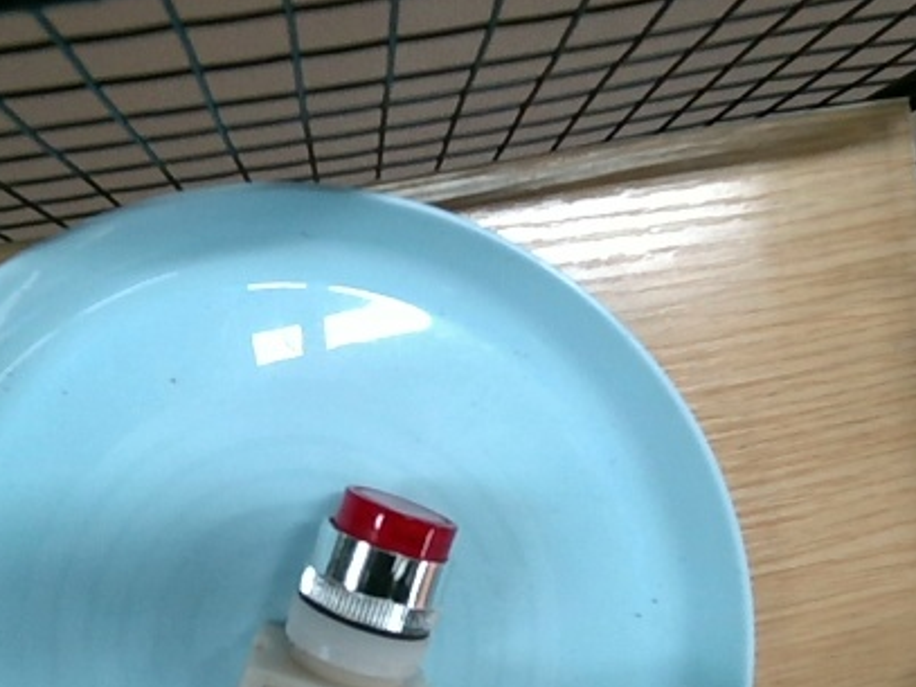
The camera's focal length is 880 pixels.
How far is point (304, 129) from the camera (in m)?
0.149
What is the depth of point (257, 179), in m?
0.166
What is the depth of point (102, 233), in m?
0.158
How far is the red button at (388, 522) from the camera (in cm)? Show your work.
Actual size ≈ 2.1 cm
Opposite edges: (343, 505), (450, 545)
Size in the image = √((450 − 343)² + (545 − 505)²) = 114 px
Distance = focal length × actual size ÷ size in the image = 880 × 2.1 ÷ 114 = 16.2 cm
